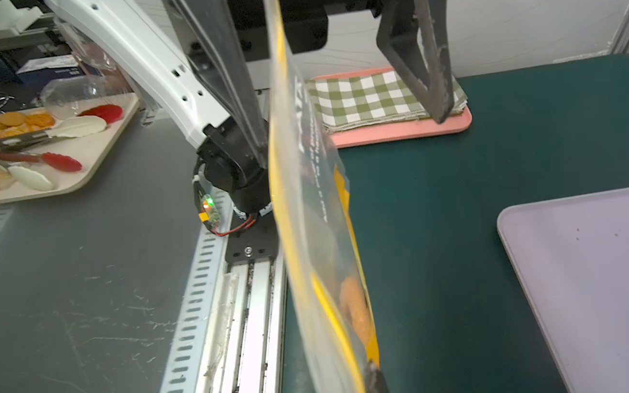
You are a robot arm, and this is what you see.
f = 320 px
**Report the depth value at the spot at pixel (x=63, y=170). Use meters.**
0.650

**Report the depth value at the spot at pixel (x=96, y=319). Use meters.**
0.457

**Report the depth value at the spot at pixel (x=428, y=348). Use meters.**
0.346

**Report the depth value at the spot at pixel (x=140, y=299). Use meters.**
0.463

